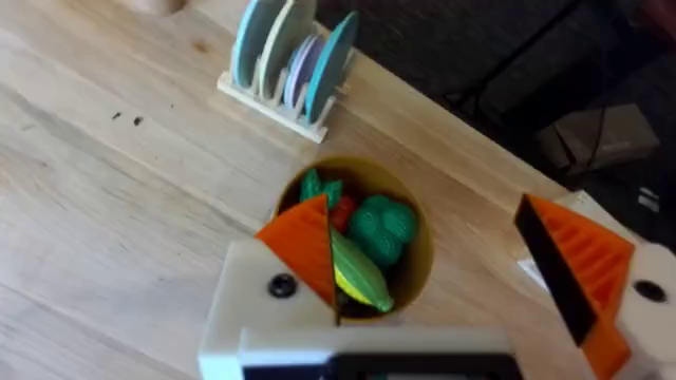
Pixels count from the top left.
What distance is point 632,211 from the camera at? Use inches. Point 632,211 sits about 76.7 in away.
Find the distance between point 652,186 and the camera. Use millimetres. 2046 mm or so.
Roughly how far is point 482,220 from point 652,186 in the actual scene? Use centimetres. Roughly 218.2 cm.
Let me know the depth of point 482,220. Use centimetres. It's about 47.2 cm away.
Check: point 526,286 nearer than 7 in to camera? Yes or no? no
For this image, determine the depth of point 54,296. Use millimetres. Roughly 314 mm.
